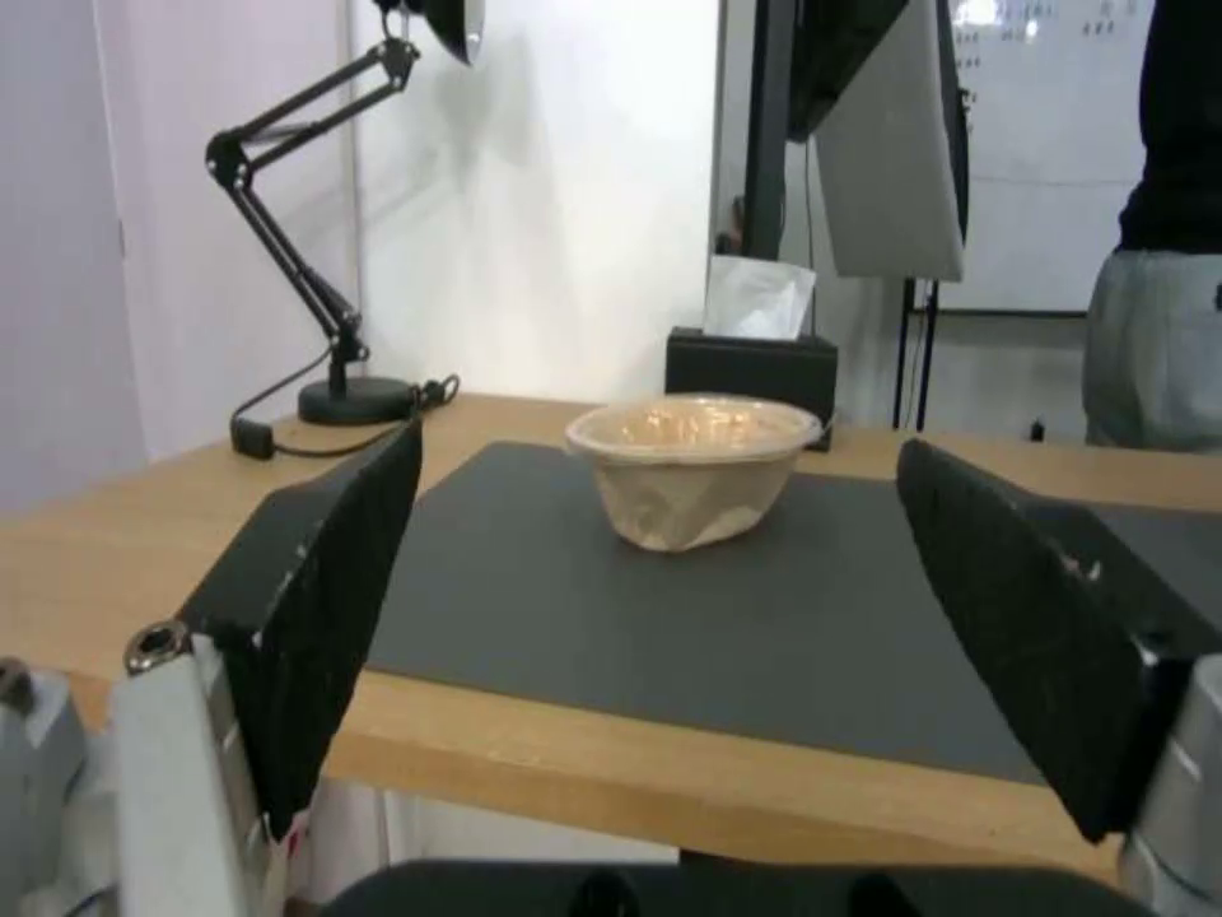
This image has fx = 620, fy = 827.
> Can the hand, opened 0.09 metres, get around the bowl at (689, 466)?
No
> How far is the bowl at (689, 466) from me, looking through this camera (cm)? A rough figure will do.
42 centimetres
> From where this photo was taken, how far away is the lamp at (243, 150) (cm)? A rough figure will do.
76 centimetres
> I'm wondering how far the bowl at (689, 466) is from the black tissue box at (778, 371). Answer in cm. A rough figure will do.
34 centimetres
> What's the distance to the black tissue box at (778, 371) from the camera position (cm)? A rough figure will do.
72 centimetres
